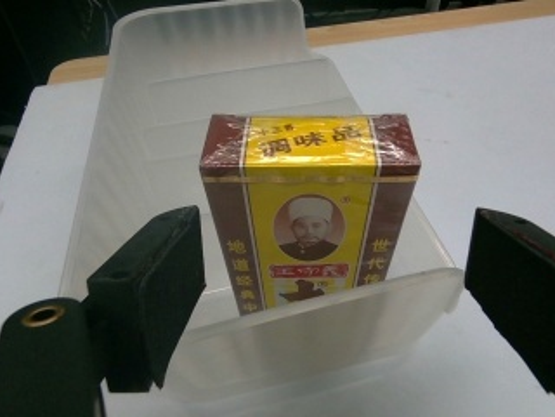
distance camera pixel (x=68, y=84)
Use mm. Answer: About 374 mm.
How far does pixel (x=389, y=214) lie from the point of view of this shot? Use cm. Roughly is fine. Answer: About 11 cm.
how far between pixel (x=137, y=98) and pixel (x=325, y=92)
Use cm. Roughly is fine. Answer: About 12 cm.
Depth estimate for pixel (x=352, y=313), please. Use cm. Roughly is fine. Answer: About 12 cm.
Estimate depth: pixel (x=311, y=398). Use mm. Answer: About 176 mm.
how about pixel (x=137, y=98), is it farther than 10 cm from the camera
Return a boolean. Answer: True
